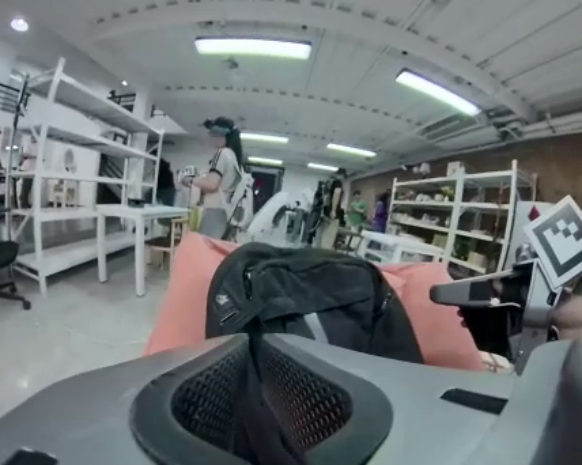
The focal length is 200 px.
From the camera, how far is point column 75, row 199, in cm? 349.5cm.
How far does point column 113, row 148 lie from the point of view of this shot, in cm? 192.5cm.
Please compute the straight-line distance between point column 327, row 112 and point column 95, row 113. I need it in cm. 397.3cm.
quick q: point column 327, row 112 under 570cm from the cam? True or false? True.
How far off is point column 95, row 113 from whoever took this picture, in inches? 65.3in.
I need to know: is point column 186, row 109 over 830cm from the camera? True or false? False.
